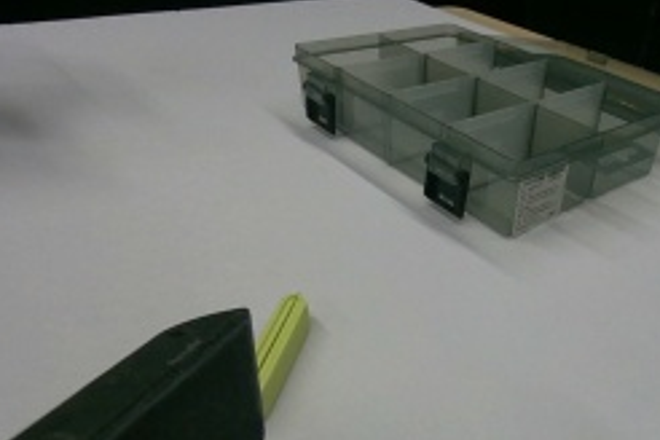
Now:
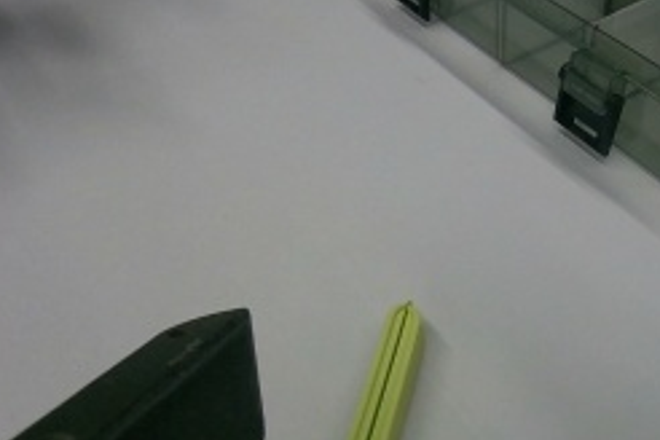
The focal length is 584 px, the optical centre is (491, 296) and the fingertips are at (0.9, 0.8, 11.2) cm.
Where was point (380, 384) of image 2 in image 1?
[268, 345]
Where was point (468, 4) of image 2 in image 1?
[367, 126]
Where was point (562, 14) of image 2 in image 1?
[427, 121]
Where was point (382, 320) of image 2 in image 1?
[273, 308]
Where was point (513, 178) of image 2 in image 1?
[390, 232]
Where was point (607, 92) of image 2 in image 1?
[457, 169]
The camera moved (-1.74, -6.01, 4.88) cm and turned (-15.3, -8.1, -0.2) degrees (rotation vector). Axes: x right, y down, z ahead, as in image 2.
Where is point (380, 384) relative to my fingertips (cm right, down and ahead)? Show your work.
Same point in image 1: (268, 345)
Lens distortion: small
Corrected for the turn = (268, 345) rotated by (15.3, 8.1, 0.2) degrees = (357, 188)
Shift in y = 188 − 384 = -196 px
Pixels from centre = 188 − 296 = -108 px
Depth = (focal length × move down − pixels from centre × move ahead) / shift = (584 × (-6.01) − (-108) × 4.88) / (-196) = (-3509.84 − (-527.04)) / (-196) = -2982.8 / (-196) = 15.2 cm
Right of the camera = (x − centre x) × depth / focal length = (380 − 491) × 15.2 / 584 = -2.9 cm
Down from the camera = (y − centre y) × depth / focal length = (384 − 296) × 15.2 / 584 = 2.3 cm
From the fingertips = (right, down, depth) − fingertips = (-2.9, 2.3, 15.2) − (0.9, 0.8, 11.2) = (-3.8, 1.5, 4.0) cm
Is that point where the fingertips would close? no
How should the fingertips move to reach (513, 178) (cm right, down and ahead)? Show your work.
Same point in image 1: (390, 232)
Lens distortion: small
Corrected for the turn = (390, 232) rotated by (15.3, 8.1, 0.2) degrees = (471, 67)
Shift in y = 67 − 178 = -111 px
Pixels from centre = 67 − 296 = -229 px
Depth = (focal length × move down − pixels from centre × move ahead) / shift = (584 × (-6.01) − (-229) × 4.88) / (-111) = (-3509.84 − (-1117.52)) / (-111) = -2392.32 / (-111) = 21.6 cm
Right of the camera = (x − centre x) × depth / focal length = (513 − 491) × 21.6 / 584 = 0.8 cm
Down from the camera = (y − centre y) × depth / focal length = (178 − 296) × 21.6 / 584 = -4.4 cm
From the fingertips = (right, down, depth) − fingertips = (0.8, -4.4, 21.6) − (0.9, 0.8, 11.2) = (-0.1, -5.2, 10.4) cm
Is that point where the fingertips would close? no
